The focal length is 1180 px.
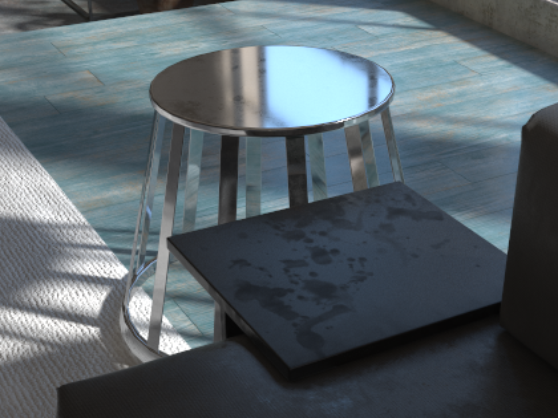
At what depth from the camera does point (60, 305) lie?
2.41 m

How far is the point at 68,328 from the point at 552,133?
47.8 inches

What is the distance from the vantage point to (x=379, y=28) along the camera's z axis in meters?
4.05

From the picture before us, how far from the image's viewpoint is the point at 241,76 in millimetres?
2212

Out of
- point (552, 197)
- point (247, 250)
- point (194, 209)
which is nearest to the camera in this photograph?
point (552, 197)

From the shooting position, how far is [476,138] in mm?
3147

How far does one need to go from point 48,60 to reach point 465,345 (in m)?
2.52

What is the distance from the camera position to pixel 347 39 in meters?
3.95

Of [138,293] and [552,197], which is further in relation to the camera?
[138,293]

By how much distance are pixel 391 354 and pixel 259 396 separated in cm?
20

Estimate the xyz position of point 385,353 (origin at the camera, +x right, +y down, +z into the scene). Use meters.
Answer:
(0.14, 0.19, 1.55)

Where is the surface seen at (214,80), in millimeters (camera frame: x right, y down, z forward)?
(-118, -239, 2195)

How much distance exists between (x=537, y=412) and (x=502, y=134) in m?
1.83

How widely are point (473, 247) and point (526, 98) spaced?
1.75 meters

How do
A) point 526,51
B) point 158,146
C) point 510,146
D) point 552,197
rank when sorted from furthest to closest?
point 526,51
point 510,146
point 158,146
point 552,197

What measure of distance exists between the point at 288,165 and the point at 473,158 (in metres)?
1.14

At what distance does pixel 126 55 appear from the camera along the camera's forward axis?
3.83 meters

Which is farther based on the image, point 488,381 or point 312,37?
point 312,37

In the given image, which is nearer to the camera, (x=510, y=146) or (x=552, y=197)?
(x=552, y=197)

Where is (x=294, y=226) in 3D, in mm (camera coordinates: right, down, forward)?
(25, 27, 1844)

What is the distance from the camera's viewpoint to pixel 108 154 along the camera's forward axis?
3.11 meters

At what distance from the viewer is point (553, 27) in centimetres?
373

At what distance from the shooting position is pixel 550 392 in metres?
1.46
